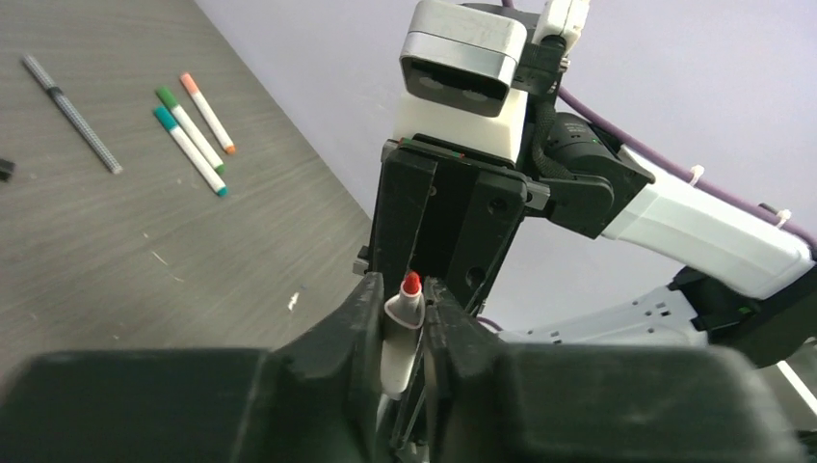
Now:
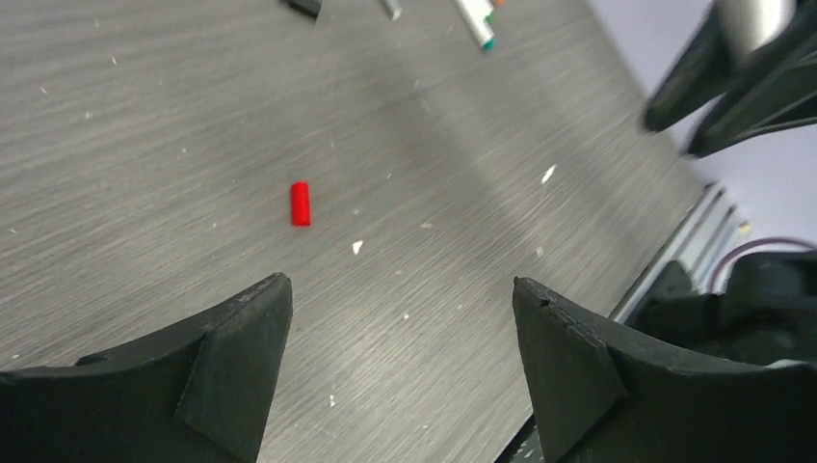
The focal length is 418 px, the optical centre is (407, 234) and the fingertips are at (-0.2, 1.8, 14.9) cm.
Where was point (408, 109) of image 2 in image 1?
[137, 262]
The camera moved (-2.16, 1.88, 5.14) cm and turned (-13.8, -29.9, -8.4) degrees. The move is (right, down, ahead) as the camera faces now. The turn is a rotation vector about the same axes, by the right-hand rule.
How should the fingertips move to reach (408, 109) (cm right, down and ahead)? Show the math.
Match in image 1: (137, 262)
Lens distortion: small
With the camera's turn undone = (137, 262) rotated by (13.8, 29.9, 8.4) degrees = (389, 143)
Disparity in y = 143 - 109 = 34 px
Pixels from centre = 143 - 234 = -91 px
Depth = (focal length * move down - pixels from centre * move ahead) / disparity = (418 * 1.88 - (-91) * 5.14) / 34 = (785.84 - (-467.74)) / 34 = 1253.58 / 34 = 36.9 cm
Right of the camera = (x - centre x) * depth / focal length = (408 - 407) * 36.9 / 418 = 0.1 cm
Down from the camera = (y - centre y) * depth / focal length = (109 - 234) * 36.9 / 418 = -11.0 cm
From the fingertips = (right, down, depth) - fingertips = (0.1, -11.0, 36.9) - (-0.2, 1.8, 14.9) = (0.3, -12.8, 22.0) cm
Between the fingers? no
